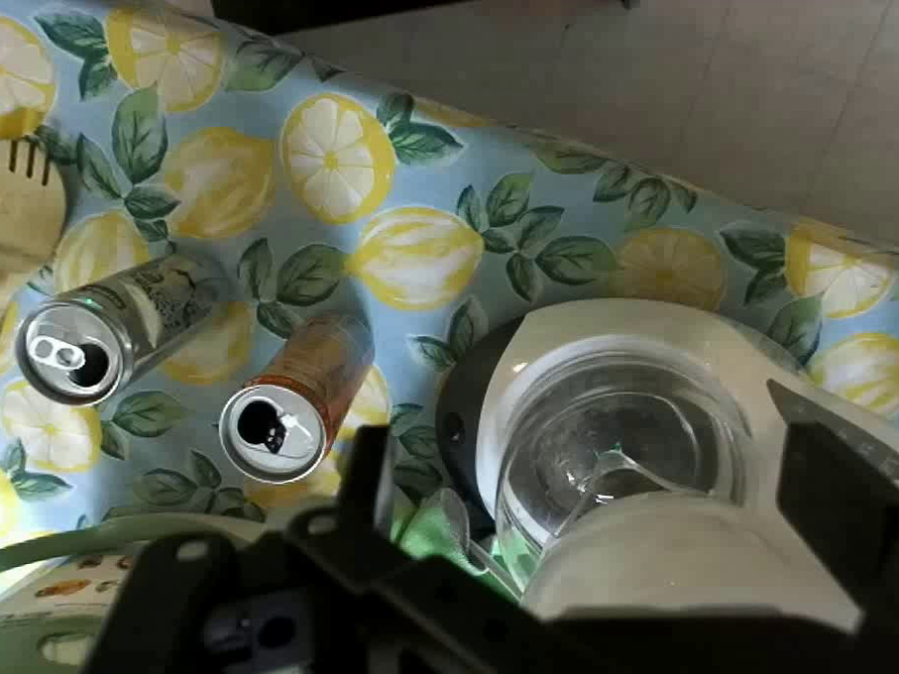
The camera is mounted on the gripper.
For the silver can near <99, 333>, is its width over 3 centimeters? yes
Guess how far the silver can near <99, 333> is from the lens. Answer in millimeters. I'd estimate 355 millimeters.
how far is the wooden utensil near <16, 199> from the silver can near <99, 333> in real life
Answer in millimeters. Approximately 196 millimeters.
